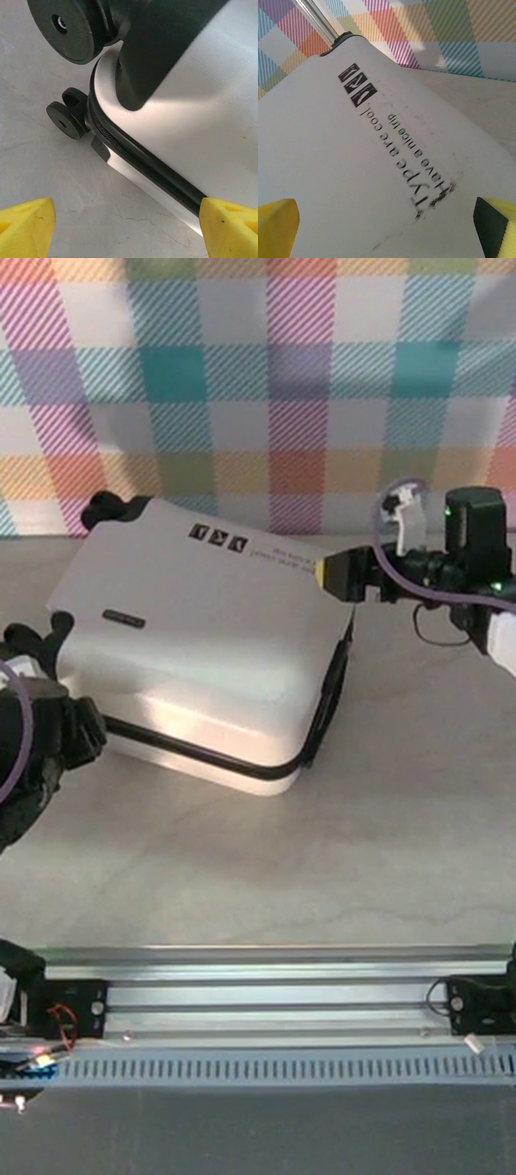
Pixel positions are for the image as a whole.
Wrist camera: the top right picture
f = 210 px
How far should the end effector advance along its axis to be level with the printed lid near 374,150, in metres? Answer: I'd say 0.073 metres.
